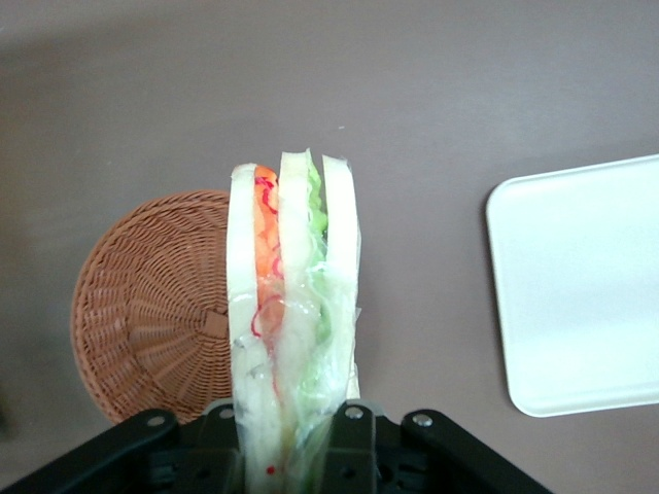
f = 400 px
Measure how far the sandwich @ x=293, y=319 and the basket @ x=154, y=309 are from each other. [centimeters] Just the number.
37.2

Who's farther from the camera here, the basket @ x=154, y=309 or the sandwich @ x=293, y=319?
basket

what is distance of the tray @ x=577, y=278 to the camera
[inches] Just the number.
16.9

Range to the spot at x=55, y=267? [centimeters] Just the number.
46.7

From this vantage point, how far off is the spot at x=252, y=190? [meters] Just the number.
0.162

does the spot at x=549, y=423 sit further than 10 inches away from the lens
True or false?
true

